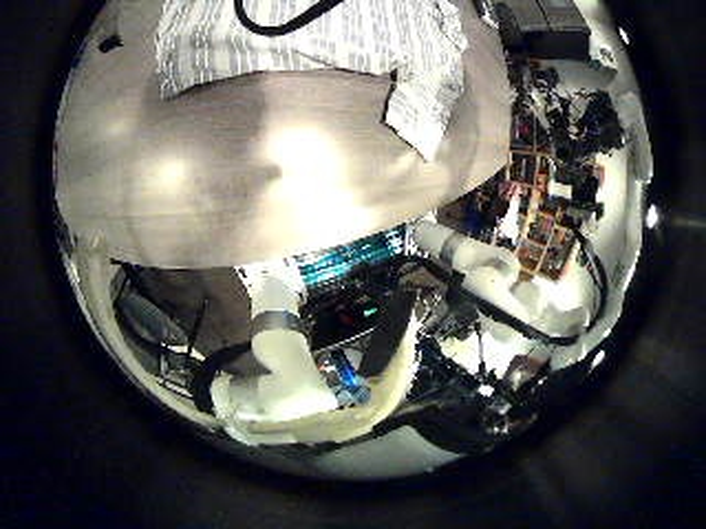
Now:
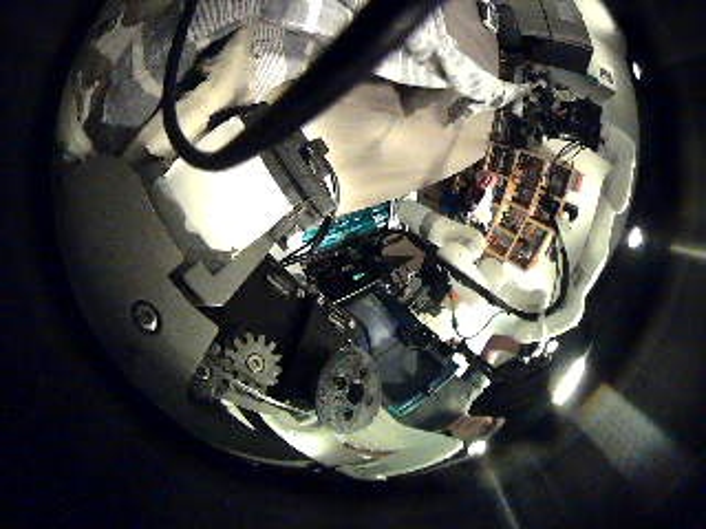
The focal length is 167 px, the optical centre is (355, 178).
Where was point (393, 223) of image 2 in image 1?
[410, 249]
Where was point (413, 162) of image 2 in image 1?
[426, 175]
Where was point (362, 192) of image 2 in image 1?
[365, 216]
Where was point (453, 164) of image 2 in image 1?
[473, 177]
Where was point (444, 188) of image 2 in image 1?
[466, 205]
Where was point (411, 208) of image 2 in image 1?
[430, 230]
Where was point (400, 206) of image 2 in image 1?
[417, 228]
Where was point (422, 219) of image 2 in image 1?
[443, 242]
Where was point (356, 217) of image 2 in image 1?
[365, 244]
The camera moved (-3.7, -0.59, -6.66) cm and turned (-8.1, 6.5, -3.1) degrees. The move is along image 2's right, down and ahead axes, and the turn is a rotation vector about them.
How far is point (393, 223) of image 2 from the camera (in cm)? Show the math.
In image 1: (410, 249)
Lens distortion: small
Corrected for the turn = (410, 249) rotated by (8.1, -6.5, 3.1) degrees = (385, 223)
Parallax in x = 385 - 393 = -8 px, too small to triangulate
Depth by eye ≈ 61.7 cm
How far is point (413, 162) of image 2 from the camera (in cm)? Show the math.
In image 1: (426, 175)
Lens distortion: small
Corrected for the turn = (426, 175) rotated by (8.1, -6.5, 3.1) degrees = (406, 155)
Parallax in x = 406 - 413 = -7 px, too small to triangulate
Depth by eye ≈ 44.0 cm
